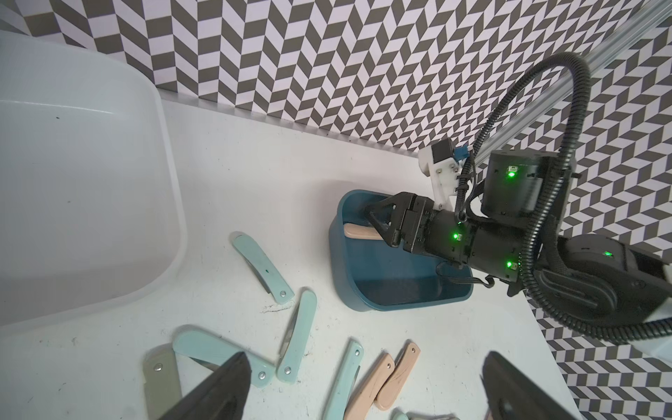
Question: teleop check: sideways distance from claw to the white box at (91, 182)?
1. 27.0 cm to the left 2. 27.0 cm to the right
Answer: 1.

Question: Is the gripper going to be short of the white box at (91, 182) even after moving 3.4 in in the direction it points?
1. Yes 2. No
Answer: 1.

